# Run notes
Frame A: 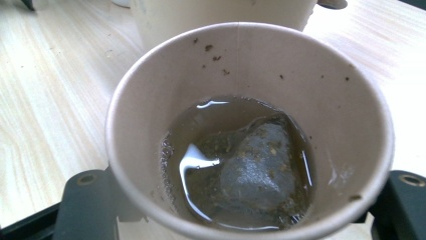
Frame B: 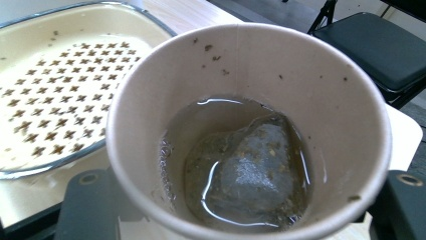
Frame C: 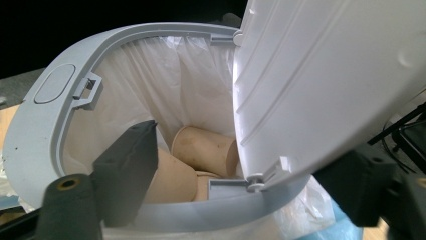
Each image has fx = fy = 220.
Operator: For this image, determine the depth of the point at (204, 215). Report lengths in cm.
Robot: approximately 11.1 centimeters
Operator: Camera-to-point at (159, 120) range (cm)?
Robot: approximately 30.4 centimeters
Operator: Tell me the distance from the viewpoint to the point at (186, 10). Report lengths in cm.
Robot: approximately 152.6 centimeters
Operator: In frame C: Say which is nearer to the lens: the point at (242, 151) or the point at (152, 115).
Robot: the point at (242, 151)
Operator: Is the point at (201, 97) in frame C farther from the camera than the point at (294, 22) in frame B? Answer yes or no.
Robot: no
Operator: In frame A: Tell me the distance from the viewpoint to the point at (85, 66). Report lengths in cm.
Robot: approximately 23.9 centimeters
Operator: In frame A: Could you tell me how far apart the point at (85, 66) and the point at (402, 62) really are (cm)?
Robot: approximately 35.9 centimeters
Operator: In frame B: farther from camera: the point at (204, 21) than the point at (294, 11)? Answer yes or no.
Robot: no
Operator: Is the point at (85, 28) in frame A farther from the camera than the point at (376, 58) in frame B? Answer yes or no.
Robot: no
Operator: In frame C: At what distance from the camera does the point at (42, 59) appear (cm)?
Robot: approximately 135.0 centimeters
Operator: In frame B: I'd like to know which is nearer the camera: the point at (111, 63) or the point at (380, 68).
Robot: the point at (111, 63)
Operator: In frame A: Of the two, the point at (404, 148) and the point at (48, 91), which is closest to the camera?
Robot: the point at (404, 148)
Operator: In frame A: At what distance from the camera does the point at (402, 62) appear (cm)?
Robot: approximately 24.9 centimeters
